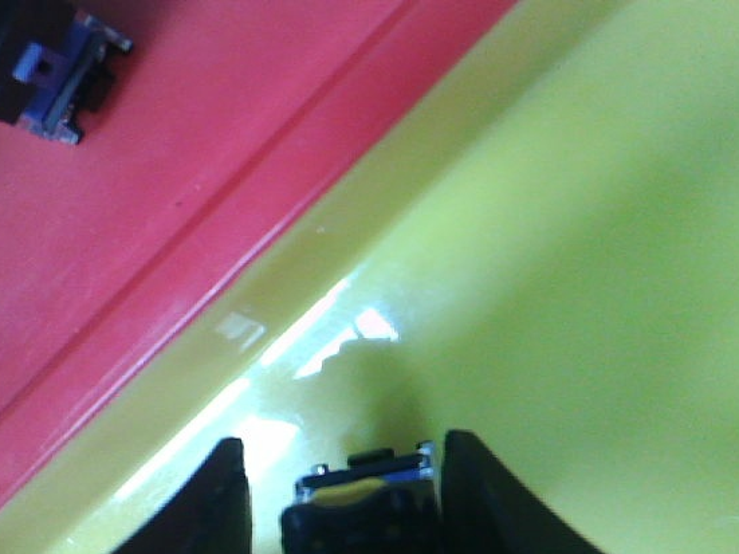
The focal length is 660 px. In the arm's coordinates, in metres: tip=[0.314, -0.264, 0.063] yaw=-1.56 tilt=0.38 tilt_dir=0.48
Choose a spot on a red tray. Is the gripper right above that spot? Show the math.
Red tray: pixel (69, 258)
Going straight down, the gripper lands at: (360, 487)
Gap right in the image: about -0.084 m
Gap up in the image: about 0.045 m
Image right, in the arm's axes = (cos(yaw), sin(yaw)) = (cos(-1.56), sin(-1.56)) = (0.011, -1.000)
Image up, in the arm's axes = (-sin(yaw), cos(yaw)) = (1.000, 0.011)
Move = gap right * image right + gap up * image up = -0.084 * (0.011, -1.000) + 0.045 * (1.000, 0.011) = (0.044, 0.084) m
Goal = tip + move = (0.314, -0.264) + (0.044, 0.084) = (0.358, -0.180) m
Distance to move = sqrt(0.044^2 + 0.084^2) = 0.095 m
Lined up (within 0.02 m)? 0.095 >= 0.02, so no
